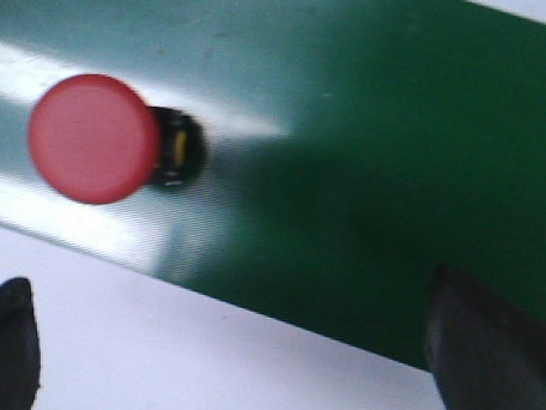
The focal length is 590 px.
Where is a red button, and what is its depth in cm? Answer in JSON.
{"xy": [95, 137], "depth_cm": 15.0}
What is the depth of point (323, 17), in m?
0.235
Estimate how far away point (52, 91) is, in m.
0.151
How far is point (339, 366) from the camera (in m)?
0.308
